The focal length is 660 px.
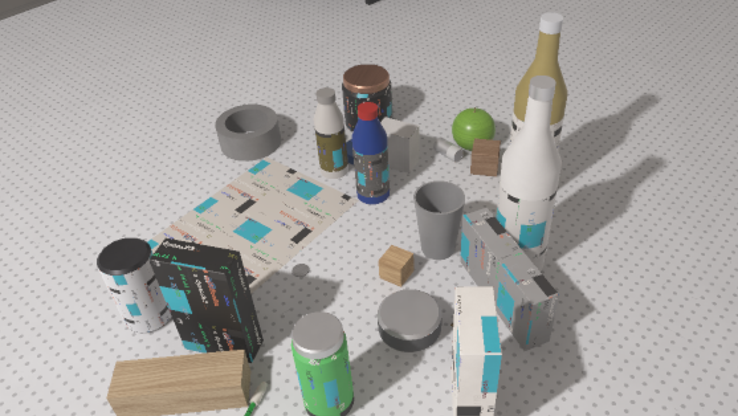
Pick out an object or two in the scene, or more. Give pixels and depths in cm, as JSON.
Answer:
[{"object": "box", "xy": [402, 145], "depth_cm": 109.7}, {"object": "bottle", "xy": [531, 175], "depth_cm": 81.1}, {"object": "can", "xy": [410, 321], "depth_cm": 84.6}]

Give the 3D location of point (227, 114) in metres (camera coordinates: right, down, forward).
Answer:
(-0.254, -0.168, 1.209)

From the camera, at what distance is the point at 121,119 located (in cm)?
130.2

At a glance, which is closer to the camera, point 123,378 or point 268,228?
point 123,378

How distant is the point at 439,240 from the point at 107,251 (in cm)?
43.8

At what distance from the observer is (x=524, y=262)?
830 mm

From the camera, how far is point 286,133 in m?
1.241

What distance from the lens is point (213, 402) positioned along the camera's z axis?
0.794 m

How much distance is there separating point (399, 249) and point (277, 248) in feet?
0.640

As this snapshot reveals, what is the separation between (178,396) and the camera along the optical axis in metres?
0.782

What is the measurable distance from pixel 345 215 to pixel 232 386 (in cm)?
36.6

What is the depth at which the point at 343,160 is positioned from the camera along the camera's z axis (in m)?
1.116

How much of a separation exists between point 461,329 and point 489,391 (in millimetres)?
79

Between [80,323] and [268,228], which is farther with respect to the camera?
[268,228]

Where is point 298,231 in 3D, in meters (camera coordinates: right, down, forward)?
(-0.109, 0.037, 1.037)

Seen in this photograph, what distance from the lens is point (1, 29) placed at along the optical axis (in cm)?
162.0

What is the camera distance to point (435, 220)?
0.908m
